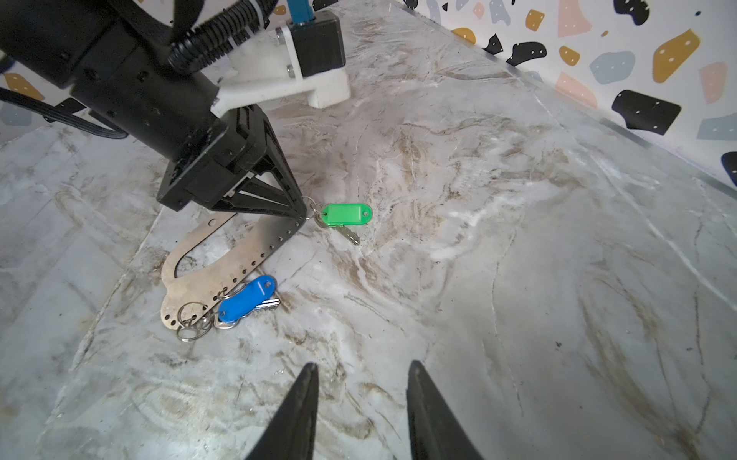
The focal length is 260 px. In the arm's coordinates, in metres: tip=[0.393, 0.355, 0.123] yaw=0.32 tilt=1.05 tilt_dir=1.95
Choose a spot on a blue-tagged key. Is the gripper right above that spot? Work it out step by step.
Blue-tagged key: pixel (247, 299)
Going straight down, the gripper lands at: (372, 390)
Error right in the picture: about -0.103 m
Error up in the picture: about 0.062 m
Picture right, in the arm's axes = (cos(yaw), sin(yaw)) = (cos(0.32), sin(0.32)) = (0.949, 0.315)
Picture up, in the arm's axes = (-sin(yaw), cos(yaw)) = (-0.315, 0.949)
Move = error right * picture right + error up * picture up = -0.103 * (0.949, 0.315) + 0.062 * (-0.315, 0.949) = (-0.117, 0.026) m
New position = tip + move = (0.393, 0.355) + (-0.117, 0.026) = (0.276, 0.381) m
Distance to move = sqrt((-0.117)^2 + 0.026^2) = 0.120 m
Lined up (within 0.02 m)? 0.120 >= 0.02, so no
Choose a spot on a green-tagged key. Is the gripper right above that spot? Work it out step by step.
Green-tagged key: pixel (346, 214)
Going straight down, the gripper lands at: (372, 390)
Error right in the picture: about -0.021 m
Error up in the picture: about 0.137 m
Picture right, in the arm's axes = (cos(yaw), sin(yaw)) = (cos(0.32), sin(0.32)) = (0.949, 0.315)
Picture up, in the arm's axes = (-sin(yaw), cos(yaw)) = (-0.315, 0.949)
Move = error right * picture right + error up * picture up = -0.021 * (0.949, 0.315) + 0.137 * (-0.315, 0.949) = (-0.063, 0.123) m
New position = tip + move = (0.393, 0.355) + (-0.063, 0.123) = (0.330, 0.478) m
Distance to move = sqrt((-0.063)^2 + 0.123^2) = 0.138 m
Lined up (within 0.02 m)? 0.138 >= 0.02, so no
